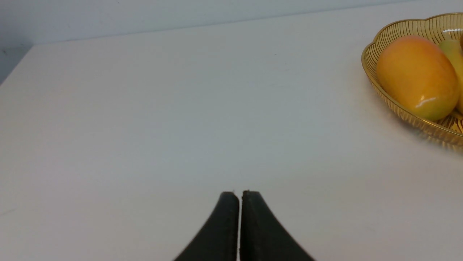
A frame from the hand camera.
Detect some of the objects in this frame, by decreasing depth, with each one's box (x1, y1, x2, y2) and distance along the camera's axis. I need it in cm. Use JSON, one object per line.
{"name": "yellow fruit", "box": [377, 36, 460, 121], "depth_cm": 33.2}
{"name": "gold bowl", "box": [362, 13, 463, 151], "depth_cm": 27.9}

